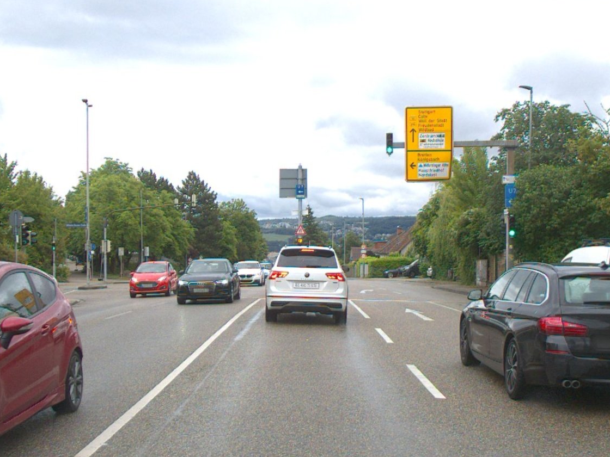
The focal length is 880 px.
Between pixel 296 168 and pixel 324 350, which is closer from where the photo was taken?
pixel 324 350

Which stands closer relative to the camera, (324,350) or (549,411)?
(549,411)

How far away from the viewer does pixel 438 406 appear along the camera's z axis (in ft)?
29.4

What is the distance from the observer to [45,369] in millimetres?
7440

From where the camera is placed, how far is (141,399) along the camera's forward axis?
30.5 feet

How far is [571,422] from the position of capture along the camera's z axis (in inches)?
329

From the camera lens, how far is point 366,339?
16208 millimetres

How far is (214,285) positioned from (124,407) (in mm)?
19677

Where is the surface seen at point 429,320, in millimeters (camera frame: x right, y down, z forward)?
(2997, 2100, 21148)

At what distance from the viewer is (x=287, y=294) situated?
61.0 feet

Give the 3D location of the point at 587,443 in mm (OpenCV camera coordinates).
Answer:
(2368, 1725, 7386)

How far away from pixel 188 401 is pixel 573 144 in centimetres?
3056

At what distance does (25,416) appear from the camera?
6.98 meters

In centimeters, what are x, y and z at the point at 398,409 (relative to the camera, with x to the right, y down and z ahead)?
(94, 174, 884)

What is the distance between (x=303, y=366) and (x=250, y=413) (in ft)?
12.0

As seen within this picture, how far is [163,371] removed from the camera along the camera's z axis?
37.1 feet

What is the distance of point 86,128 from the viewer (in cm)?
5117

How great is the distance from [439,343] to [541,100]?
2700cm

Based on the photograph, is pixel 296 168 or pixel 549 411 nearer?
pixel 549 411

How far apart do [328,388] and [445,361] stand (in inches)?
128

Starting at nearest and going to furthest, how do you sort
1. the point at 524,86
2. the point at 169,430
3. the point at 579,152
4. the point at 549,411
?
the point at 169,430 < the point at 549,411 < the point at 579,152 < the point at 524,86

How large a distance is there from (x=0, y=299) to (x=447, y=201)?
180 feet

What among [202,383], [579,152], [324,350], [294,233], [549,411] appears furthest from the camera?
[294,233]
